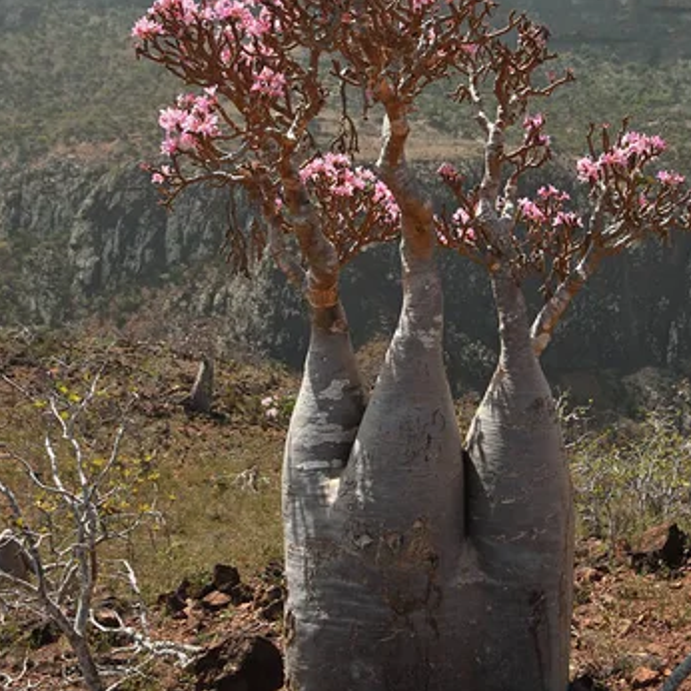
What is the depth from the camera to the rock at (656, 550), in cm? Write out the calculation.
Opposite edges: (631, 551), (687, 551)
Physical size parallel to the image plane ≈ 35.2 cm
Size in pixels = 687 - 631 = 56 px
Focal length ≈ 930 px
Depth = focal length * physical size / size in pixels = 930 * 35.2 / 56 = 584.6 cm
